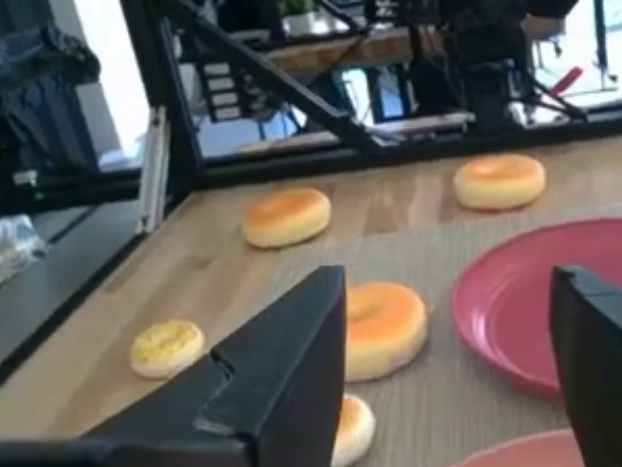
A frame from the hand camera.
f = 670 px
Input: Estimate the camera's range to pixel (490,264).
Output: 17.8 inches
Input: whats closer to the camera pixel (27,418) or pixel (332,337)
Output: pixel (332,337)
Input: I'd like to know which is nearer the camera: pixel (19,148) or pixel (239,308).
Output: pixel (239,308)
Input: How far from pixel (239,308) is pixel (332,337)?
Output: 17.0 inches
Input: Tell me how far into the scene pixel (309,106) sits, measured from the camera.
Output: 29.1 inches
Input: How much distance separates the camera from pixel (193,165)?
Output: 31.3 inches
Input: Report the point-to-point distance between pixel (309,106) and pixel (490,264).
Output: 13.8 inches
